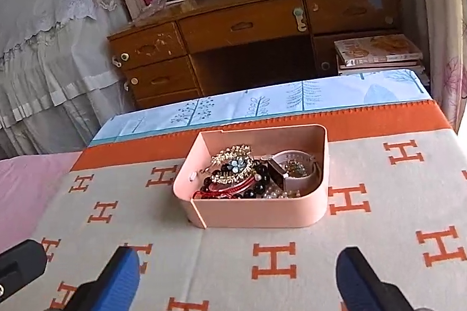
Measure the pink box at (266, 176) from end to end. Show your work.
Physical size ≈ 18.2 cm
Opposite edges: (174, 179), (327, 175)
Apparent size = √((327 − 174)² + (179 − 175)²) = 153 px
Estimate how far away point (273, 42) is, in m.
1.394
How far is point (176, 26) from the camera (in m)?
1.178
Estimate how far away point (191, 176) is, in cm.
41.7
